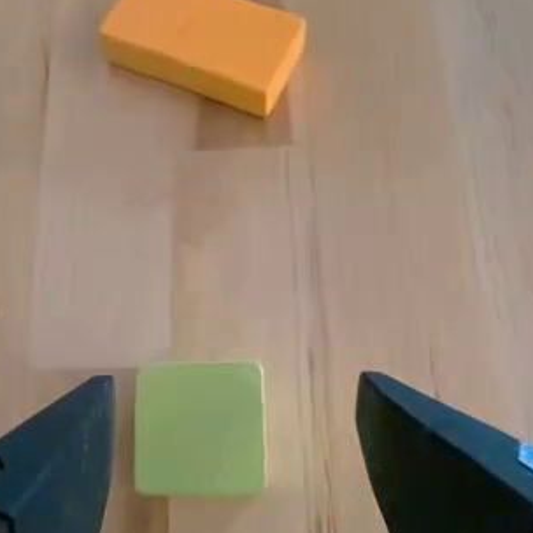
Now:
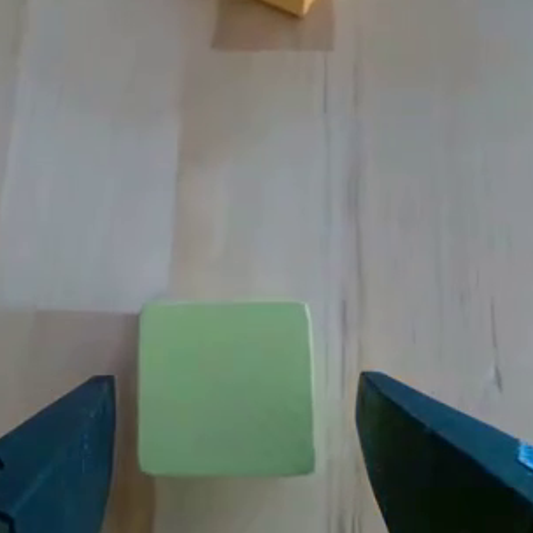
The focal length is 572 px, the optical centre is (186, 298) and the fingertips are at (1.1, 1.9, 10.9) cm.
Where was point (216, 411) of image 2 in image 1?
[203, 443]
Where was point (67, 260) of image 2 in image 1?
[87, 328]
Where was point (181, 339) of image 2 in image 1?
[169, 391]
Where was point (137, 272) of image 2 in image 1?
[143, 336]
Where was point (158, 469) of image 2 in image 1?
[151, 489]
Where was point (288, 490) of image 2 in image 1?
[272, 501]
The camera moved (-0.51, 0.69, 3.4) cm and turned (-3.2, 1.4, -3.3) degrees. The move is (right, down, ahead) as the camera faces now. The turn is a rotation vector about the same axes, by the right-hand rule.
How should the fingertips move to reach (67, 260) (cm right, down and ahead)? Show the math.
Match in image 1: (87, 328)
Lens distortion: small
With the camera's turn undone = (87, 328) rotated by (3.2, -1.4, 3.3) degrees = (72, 290)
Disparity in y = 290 - 260 = 30 px
Pixels from centre = 290 - 298 = -8 px
Depth = (focal length · move down - pixels from centre · move ahead) / disparity = (572 · 0.69 - (-8) · 3.4) / 30 = (394.68 - (-27.2)) / 30 = 421.88 / 30 = 14.1 cm
Right of the camera = (x - centre x) · depth / focal length = (67 - 186) · 14.1 / 572 = -2.9 cm
Down from the camera = (y - centre y) · depth / focal length = (260 - 298) · 14.1 / 572 = -0.9 cm
From the fingertips = (right, down, depth) - fingertips = (-2.9, -0.9, 14.1) - (1.1, 1.9, 10.9) = (-4.0, -2.8, 3.2) cm
Between the fingers? no
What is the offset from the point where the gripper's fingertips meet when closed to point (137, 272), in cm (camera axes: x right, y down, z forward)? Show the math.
Match in image 1: (143, 336)
Lens distortion: small
With the camera's turn undone = (143, 336) rotated by (3.2, -1.4, 3.3) degrees = (128, 301)
Disparity in y = 301 - 272 = 29 px
Pixels from centre = 301 - 298 = 3 px
Depth = (focal length · move down - pixels from centre · move ahead) / disparity = (572 · 0.69 - 3 · 3.4) / 29 = (394.68 - 10.2) / 29 = 384.48 / 29 = 13.3 cm
Right of the camera = (x - centre x) · depth / focal length = (137 - 186) · 13.3 / 572 = -1.1 cm
Down from the camera = (y - centre y) · depth / focal length = (272 - 298) · 13.3 / 572 = -0.6 cm
From the fingertips = (right, down, depth) - fingertips = (-1.1, -0.6, 13.3) - (1.1, 1.9, 10.9) = (-2.2, -2.5, 2.4) cm
Between the fingers? no
